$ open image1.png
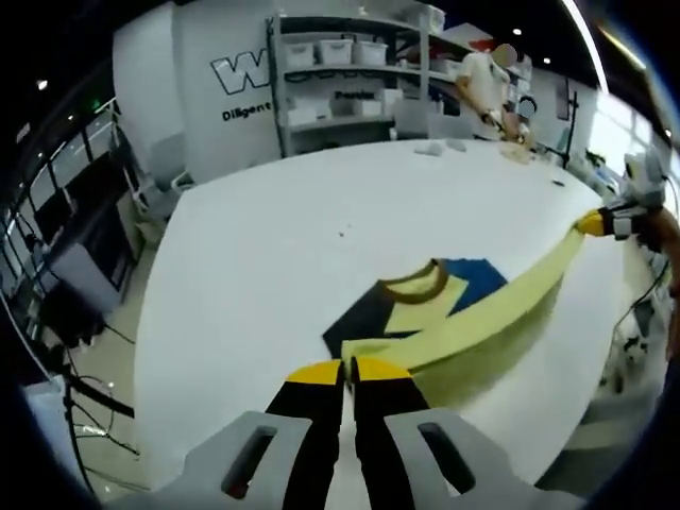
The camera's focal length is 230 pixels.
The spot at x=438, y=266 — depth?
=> Approximately 38.7 cm.
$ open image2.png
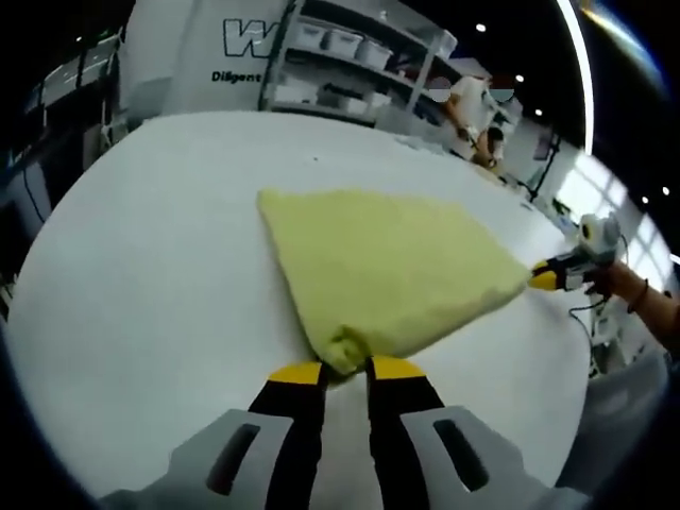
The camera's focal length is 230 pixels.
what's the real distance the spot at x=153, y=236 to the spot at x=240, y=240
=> Approximately 9.2 cm.
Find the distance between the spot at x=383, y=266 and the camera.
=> Approximately 18.8 cm.
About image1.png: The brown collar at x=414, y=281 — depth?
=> Approximately 36.6 cm.
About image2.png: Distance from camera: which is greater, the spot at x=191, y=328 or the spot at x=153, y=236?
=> The spot at x=153, y=236.
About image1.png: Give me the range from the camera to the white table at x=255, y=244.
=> Approximately 46.4 cm.
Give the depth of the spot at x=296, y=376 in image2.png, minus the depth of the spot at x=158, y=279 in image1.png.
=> -31.0 cm.
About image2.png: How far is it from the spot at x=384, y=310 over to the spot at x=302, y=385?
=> Approximately 8.3 cm.
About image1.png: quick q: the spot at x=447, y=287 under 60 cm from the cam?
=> Yes.
